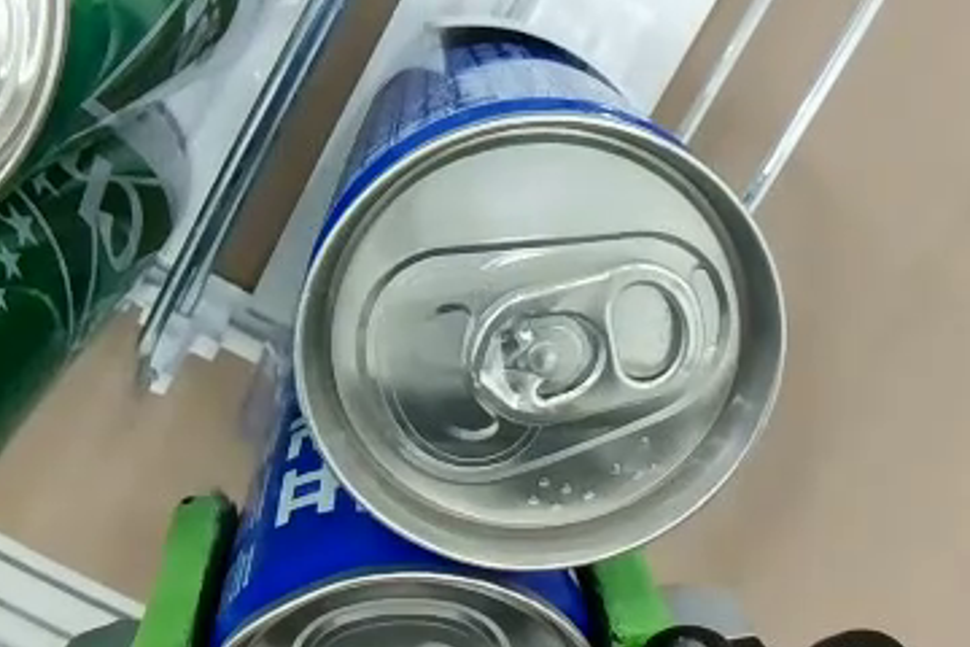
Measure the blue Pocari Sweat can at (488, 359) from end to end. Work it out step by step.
Actual size ≈ 4.9 cm
Edge pixels: (366, 502), (676, 140)
Size in the image = √((676 - 366)² + (502 - 140)²) = 477 px
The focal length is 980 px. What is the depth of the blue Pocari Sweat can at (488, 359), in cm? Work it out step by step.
Depth = focal length · actual size / size in the image = 980 · 4.9 / 477 = 10.1 cm
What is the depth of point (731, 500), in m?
0.273
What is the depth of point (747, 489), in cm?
27.2
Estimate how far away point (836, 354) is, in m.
0.260
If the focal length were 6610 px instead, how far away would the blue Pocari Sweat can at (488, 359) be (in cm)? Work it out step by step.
Depth = focal length · actual size / size in the image = 6610 · 4.9 / 477 = 67.9 cm
